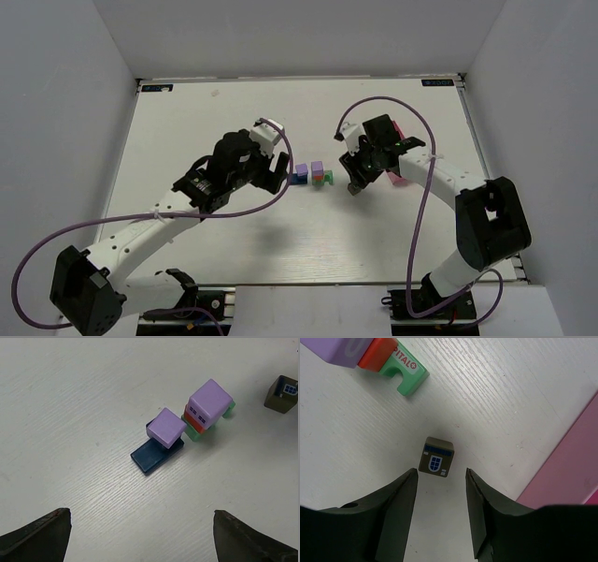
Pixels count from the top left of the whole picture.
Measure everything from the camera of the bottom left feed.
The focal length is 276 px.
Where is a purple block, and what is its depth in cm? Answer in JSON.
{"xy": [210, 400], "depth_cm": 25.3}
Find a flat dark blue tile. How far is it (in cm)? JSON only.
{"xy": [150, 457], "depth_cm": 32.4}
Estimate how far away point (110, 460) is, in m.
0.34
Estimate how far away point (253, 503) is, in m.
0.33
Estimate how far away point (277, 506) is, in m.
0.33
